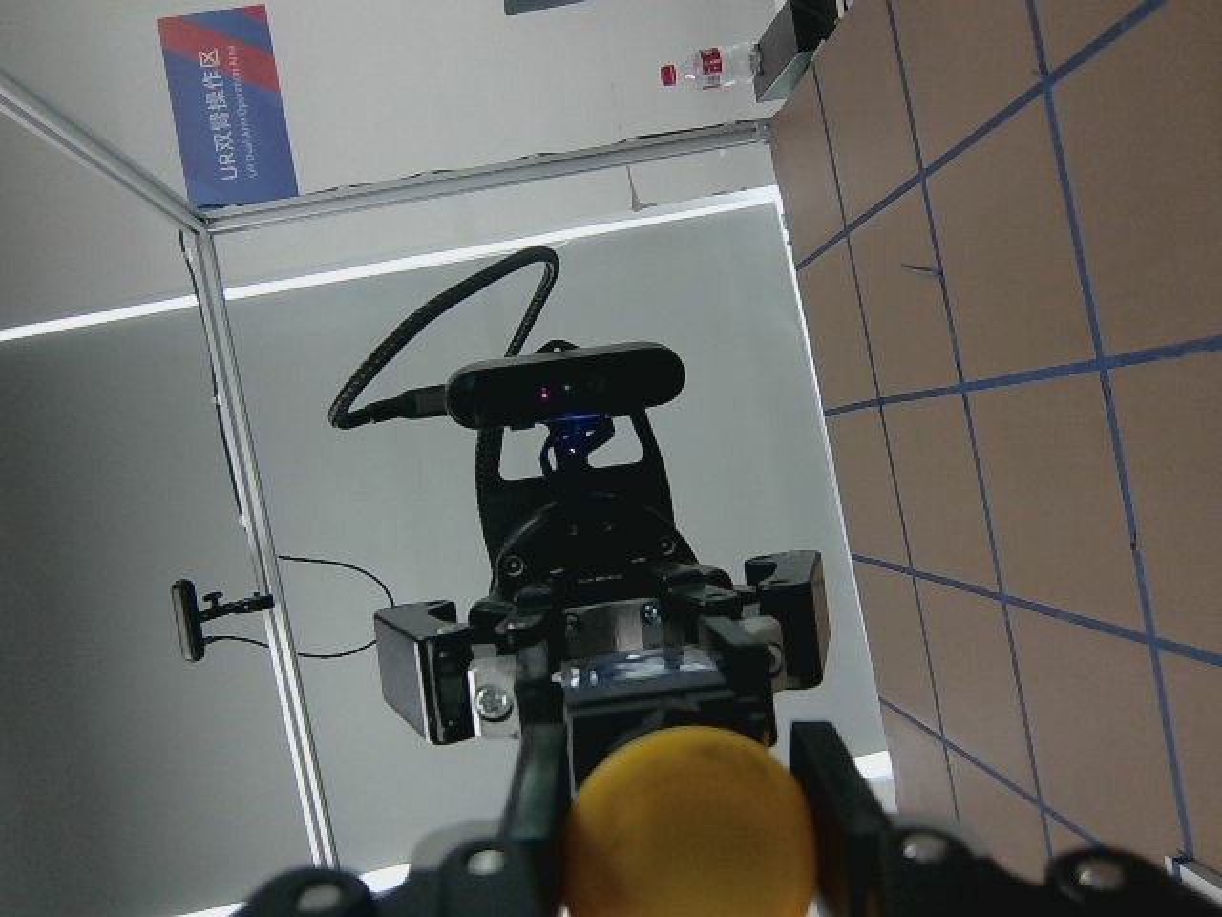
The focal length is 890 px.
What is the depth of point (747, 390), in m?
2.591
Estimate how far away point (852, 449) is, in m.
1.362
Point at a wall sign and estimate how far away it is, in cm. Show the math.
Pixel: (218, 52)
Opposite edges: (173, 116), (281, 97)
Size in pixels = √((281 - 173)² + (116 - 97)²) = 110 px
True size ≈ 30.2 cm
Distance from the camera = focal length · true size / size in pixels = 890 · 30.2 / 110 = 244.3 cm
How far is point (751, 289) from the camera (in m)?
2.584
